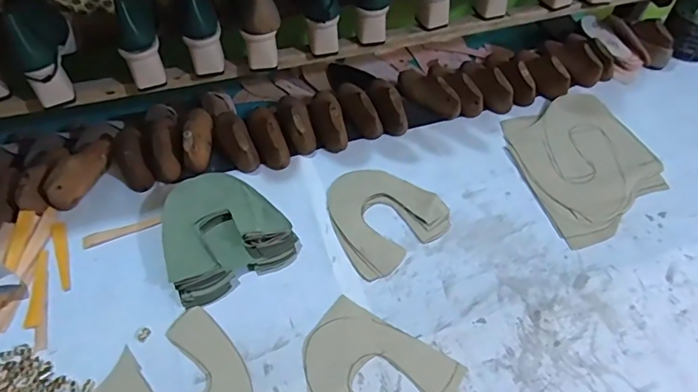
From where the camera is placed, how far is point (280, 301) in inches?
25.34

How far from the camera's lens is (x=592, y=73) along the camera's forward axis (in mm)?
880

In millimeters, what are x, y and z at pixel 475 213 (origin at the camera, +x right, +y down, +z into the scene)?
(195, 28, 731)

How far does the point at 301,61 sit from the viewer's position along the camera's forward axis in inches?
31.12

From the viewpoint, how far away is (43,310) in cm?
63.8

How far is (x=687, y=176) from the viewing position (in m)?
0.758

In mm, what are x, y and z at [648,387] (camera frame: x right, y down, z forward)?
(359, 229, 569)

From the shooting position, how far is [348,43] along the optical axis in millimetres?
811

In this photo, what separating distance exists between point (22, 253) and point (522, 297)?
2.305ft

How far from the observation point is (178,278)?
0.624 m

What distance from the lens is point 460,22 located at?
2.773ft

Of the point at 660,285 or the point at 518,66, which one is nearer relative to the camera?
the point at 660,285

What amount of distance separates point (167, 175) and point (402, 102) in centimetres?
41.2

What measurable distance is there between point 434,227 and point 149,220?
0.435m

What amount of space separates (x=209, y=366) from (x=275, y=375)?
8.4 cm

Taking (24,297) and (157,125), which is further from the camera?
(157,125)

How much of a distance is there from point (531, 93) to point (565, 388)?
0.501 meters

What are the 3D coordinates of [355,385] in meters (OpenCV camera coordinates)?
(0.008, 0.230, 0.575)

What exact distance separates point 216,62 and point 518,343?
0.597 m

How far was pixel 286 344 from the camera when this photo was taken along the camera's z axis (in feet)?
1.995

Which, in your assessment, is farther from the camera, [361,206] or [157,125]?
[157,125]

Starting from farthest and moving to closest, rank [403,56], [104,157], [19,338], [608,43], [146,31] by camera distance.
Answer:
[403,56] → [608,43] → [104,157] → [146,31] → [19,338]

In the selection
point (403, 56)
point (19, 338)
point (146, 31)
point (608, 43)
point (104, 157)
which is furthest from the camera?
point (403, 56)
